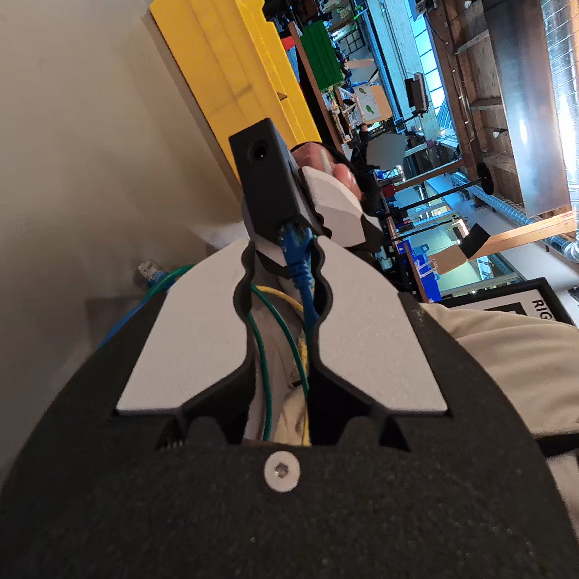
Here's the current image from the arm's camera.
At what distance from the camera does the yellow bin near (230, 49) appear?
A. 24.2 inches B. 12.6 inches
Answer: B. 12.6 inches
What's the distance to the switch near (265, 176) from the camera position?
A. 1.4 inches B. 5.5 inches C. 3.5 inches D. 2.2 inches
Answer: B. 5.5 inches
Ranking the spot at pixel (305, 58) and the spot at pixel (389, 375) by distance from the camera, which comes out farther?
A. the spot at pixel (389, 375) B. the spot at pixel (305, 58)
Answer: B. the spot at pixel (305, 58)
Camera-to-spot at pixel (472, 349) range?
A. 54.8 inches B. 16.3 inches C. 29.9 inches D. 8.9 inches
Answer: B. 16.3 inches
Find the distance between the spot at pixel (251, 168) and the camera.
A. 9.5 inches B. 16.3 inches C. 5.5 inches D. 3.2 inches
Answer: C. 5.5 inches
